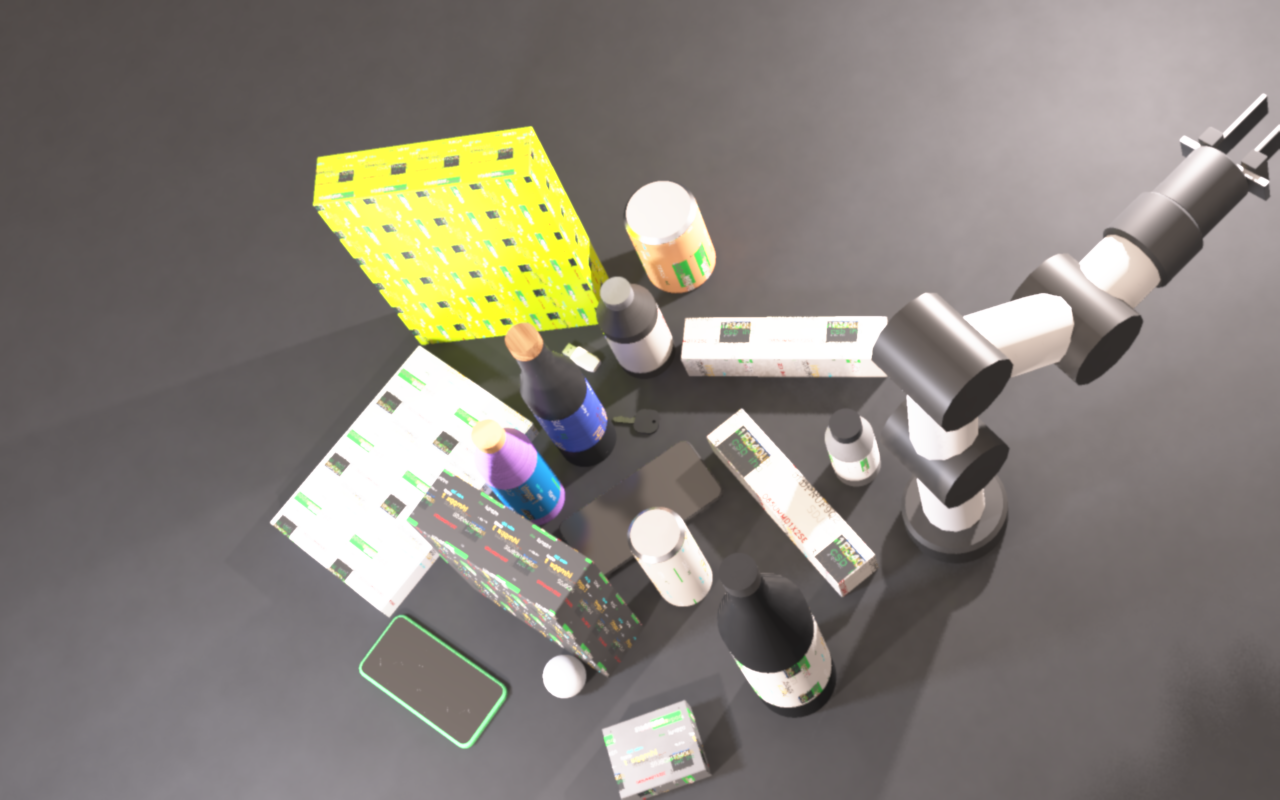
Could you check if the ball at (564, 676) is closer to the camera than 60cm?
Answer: No
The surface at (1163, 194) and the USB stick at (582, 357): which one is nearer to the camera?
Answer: The surface at (1163, 194)
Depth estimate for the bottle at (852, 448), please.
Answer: 150cm
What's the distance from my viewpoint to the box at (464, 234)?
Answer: 155cm
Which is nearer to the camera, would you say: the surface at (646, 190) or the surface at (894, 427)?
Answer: The surface at (894, 427)
